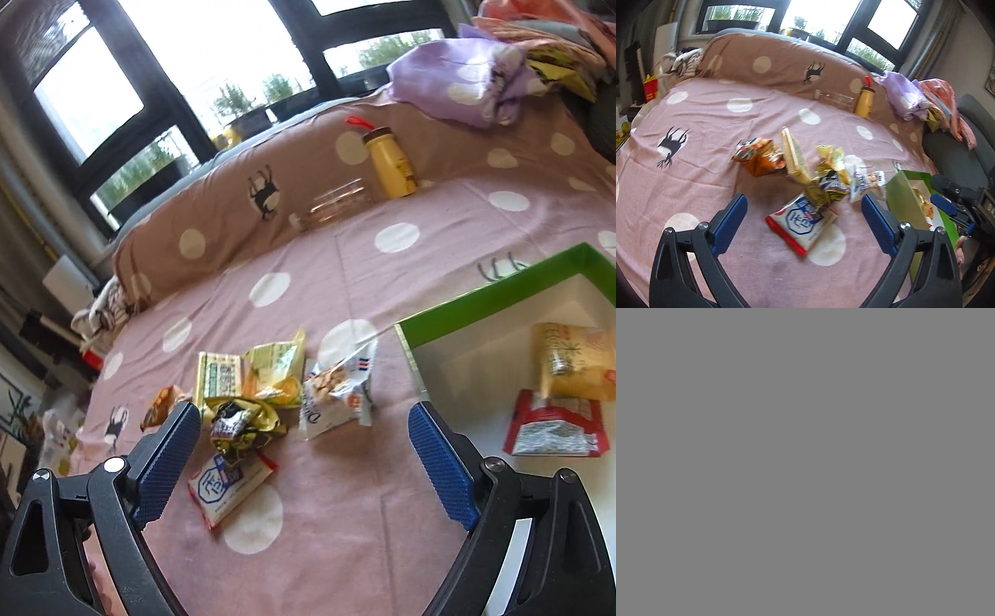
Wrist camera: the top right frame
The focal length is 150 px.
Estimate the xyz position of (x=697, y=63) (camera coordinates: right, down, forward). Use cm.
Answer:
(-41.9, -35.3, 35.9)

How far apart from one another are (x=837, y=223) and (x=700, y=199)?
211 mm

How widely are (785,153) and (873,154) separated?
0.903 feet

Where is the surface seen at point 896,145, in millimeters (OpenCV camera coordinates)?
(369, -39, 510)

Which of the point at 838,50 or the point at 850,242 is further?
the point at 838,50

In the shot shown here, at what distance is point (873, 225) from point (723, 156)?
235 mm

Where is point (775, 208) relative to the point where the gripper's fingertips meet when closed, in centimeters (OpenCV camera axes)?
(-4.4, 4.2, 6.8)

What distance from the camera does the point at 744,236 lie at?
0.153 m

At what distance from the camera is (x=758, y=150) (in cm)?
19.9

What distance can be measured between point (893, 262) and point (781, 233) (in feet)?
0.516

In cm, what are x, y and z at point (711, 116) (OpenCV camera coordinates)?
(-20.9, -8.6, 26.5)

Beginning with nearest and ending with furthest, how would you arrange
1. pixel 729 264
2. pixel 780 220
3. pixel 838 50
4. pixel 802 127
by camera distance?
pixel 729 264
pixel 780 220
pixel 802 127
pixel 838 50

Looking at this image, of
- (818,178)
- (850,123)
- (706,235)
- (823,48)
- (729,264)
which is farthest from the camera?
(823,48)

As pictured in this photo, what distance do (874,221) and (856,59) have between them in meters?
1.444

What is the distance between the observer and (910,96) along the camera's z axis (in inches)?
21.86

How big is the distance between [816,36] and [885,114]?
0.902 metres

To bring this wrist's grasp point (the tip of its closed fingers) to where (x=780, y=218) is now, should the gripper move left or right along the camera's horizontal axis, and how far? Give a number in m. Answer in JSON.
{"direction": "left", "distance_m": 0.034}

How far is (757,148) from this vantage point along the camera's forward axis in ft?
0.648

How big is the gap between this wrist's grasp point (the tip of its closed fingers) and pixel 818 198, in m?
0.082

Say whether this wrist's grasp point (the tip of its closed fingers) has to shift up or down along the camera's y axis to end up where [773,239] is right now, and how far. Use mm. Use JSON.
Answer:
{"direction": "down", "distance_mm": 76}

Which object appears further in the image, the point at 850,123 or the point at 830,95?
the point at 830,95

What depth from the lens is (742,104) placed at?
33.2 centimetres

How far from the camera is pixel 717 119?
0.268 m

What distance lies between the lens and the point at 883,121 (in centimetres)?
63.5

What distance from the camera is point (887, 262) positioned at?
0.563ft

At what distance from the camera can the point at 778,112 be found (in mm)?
358

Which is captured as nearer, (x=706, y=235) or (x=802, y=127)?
(x=706, y=235)
